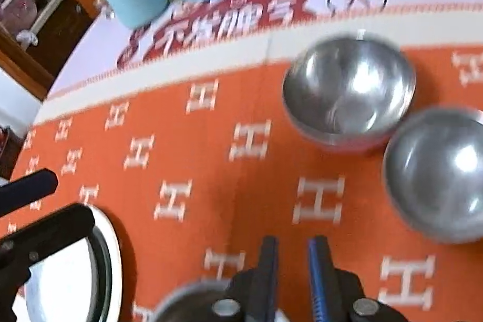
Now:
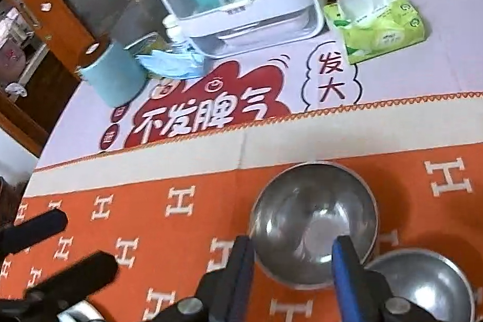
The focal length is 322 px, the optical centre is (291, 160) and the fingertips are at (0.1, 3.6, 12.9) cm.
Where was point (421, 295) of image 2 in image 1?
[463, 157]
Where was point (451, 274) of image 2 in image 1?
out of view
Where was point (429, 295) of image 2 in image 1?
[470, 156]
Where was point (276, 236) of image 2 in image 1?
[308, 95]
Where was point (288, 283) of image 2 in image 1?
[325, 138]
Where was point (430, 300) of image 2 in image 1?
[472, 161]
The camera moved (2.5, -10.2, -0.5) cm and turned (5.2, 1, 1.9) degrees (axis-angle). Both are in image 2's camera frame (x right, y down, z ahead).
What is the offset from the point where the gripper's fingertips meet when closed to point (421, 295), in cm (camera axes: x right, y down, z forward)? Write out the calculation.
Match in image 1: (463, 157)
Lens distortion: too large to triangulate
Estimated depth ≈ 24.3 cm
Right of the camera ≈ 11.1 cm
Down from the camera ≈ 11.6 cm
Offset = (right, down, depth) - fingertips = (11.1, 11.6, 24.3) - (0.1, 3.6, 12.9) = (11.0, 8.0, 11.4) cm
If I closed now, would that point be between the fingertips? no
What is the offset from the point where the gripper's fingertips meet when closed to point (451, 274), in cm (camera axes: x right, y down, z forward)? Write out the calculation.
Match in image 1: out of view, so can't triangulate
Estimated depth ≈ 23.0 cm
Right of the camera ≈ 13.1 cm
Down from the camera ≈ 9.4 cm
Offset = (right, down, depth) - fingertips = (13.1, 9.4, 23.0) - (0.1, 3.6, 12.9) = (13.0, 5.8, 10.1) cm
If I closed now, would that point be between the fingertips? no
